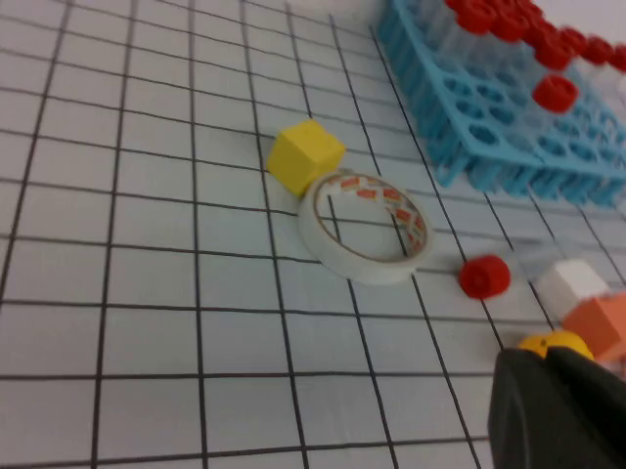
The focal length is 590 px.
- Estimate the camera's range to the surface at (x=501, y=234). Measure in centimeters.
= 44.8
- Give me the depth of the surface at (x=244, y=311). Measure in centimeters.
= 31.7
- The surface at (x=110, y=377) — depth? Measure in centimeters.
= 26.6
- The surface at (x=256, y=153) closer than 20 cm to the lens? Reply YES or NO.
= NO.
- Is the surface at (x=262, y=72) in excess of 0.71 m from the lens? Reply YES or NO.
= NO.
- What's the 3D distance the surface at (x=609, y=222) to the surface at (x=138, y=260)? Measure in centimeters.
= 40.1
